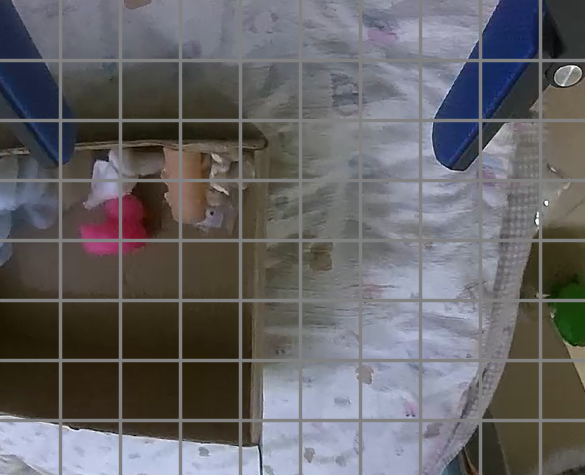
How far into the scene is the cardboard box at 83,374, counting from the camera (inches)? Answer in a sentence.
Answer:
The distance between the lens and the cardboard box at 83,374 is 11.6 inches.
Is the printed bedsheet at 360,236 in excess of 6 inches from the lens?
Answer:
yes
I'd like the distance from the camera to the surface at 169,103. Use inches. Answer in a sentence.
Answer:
Along the camera's viewing axis, the surface at 169,103 is 10.3 inches out.
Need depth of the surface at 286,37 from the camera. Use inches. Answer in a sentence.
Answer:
From where the picture was taken, the surface at 286,37 is about 9.4 inches away.
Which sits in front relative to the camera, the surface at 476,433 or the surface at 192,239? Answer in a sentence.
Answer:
Depth-wise, of the surface at 476,433 and the surface at 192,239, the nearer is the surface at 192,239.
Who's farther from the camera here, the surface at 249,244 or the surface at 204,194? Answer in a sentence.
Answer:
In terms of distance to the camera, between the surface at 249,244 and the surface at 204,194 the larger belongs to the surface at 249,244.
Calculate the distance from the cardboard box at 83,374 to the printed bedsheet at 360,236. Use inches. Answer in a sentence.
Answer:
Measured in 3D, the distance from the cardboard box at 83,374 to the printed bedsheet at 360,236 is 9.6 inches.
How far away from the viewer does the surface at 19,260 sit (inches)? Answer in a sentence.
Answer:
Along the camera's viewing axis, the surface at 19,260 is 12.2 inches out.
